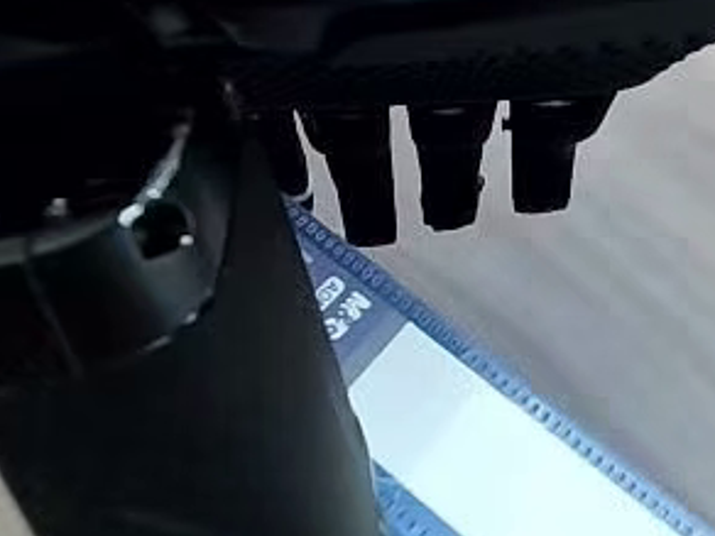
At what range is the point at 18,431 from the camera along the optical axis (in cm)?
6.0

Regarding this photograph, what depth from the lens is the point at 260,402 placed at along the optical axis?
6.2 centimetres

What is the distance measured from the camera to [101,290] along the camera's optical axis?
0.05 meters

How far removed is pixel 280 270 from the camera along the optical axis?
0.211 feet

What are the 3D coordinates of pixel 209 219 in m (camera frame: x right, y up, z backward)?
(-0.011, 0.004, -0.058)

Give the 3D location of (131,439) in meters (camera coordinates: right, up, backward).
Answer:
(-0.018, -0.014, -0.060)

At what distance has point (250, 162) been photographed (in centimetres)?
6.3

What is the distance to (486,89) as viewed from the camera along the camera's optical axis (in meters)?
0.07

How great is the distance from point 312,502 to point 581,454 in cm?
5.7

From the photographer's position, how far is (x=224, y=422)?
61mm

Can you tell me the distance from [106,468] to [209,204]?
0.94 inches

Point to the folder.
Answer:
[574, 498]

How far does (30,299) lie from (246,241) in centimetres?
1.7

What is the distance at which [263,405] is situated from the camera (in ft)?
0.20
